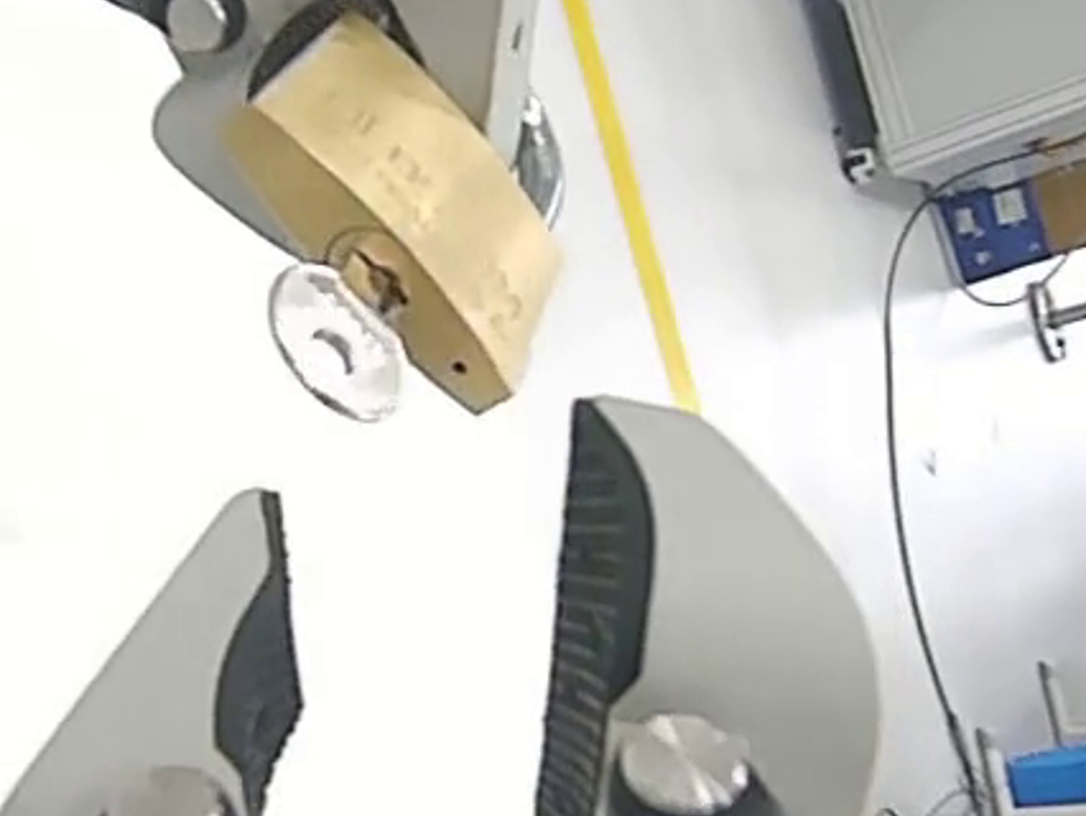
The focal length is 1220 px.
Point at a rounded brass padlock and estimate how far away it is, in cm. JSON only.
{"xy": [398, 202], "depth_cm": 14.3}
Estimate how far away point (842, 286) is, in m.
2.955
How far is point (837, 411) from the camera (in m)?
2.781
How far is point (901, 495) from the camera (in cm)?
297.9
